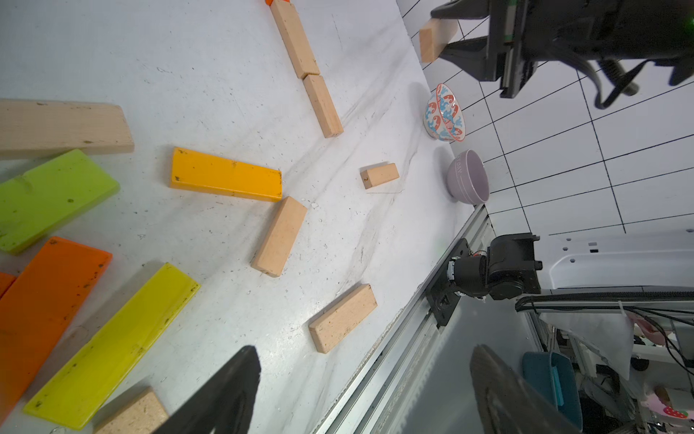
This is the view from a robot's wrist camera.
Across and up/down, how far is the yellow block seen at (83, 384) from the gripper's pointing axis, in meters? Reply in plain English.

Aligning the claw with the yellow block seen at (83, 384) in the tool frame takes 0.157 meters to the left and 0.054 meters down.

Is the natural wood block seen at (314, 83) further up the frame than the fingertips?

Yes.

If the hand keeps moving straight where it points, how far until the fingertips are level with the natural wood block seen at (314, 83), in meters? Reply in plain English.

Along where the gripper points, the separation between its tips and the natural wood block seen at (314, 83) is 0.294 meters.

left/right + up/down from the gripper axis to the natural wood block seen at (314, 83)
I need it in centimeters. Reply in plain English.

Aligning the claw with the natural wood block seen at (314, 83) in gripper coordinates takes 5.7 centimeters to the left and 9.1 centimeters up.

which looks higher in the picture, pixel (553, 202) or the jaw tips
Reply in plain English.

Pixel (553, 202) is higher in the picture.

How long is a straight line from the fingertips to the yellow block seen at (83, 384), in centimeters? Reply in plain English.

The yellow block seen at (83, 384) lies roughly 16.8 centimeters from the fingertips.

